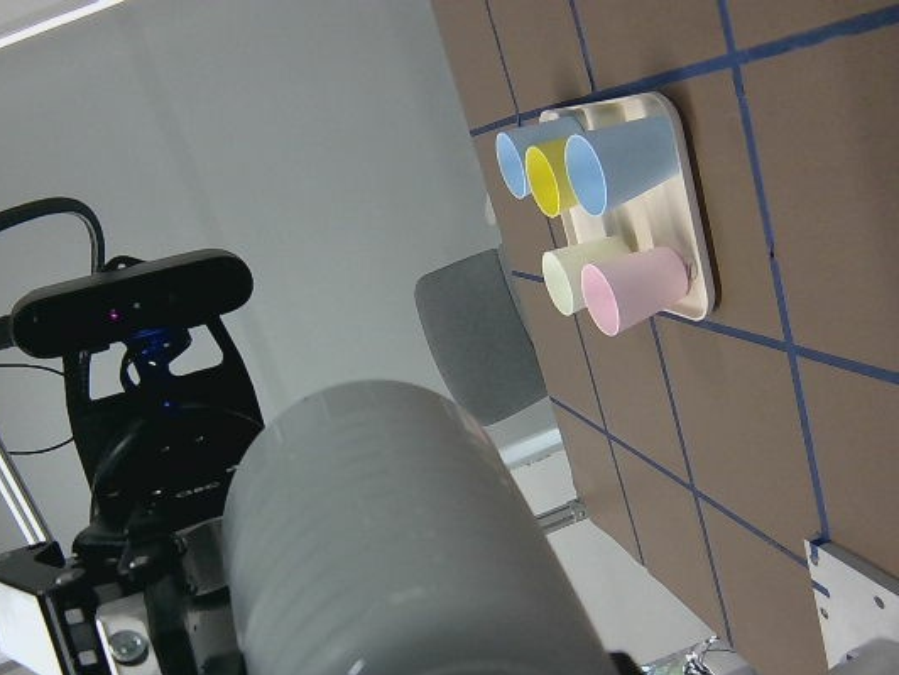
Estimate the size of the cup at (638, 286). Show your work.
Actual size ≈ 10.1 cm
Endpoints: (586, 304), (687, 270)
Size in pixels = √((687 - 586)² + (304 - 270)²) = 107 px
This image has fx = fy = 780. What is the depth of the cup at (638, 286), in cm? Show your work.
Depth = focal length · actual size / size in pixels = 780 · 10.1 / 107 = 73.6 cm
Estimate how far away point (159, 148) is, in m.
2.115
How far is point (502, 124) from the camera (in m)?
1.092
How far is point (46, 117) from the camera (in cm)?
206.9
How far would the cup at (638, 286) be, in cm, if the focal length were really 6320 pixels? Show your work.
Depth = focal length · actual size / size in pixels = 6320 · 10.1 / 107 = 596.6 cm
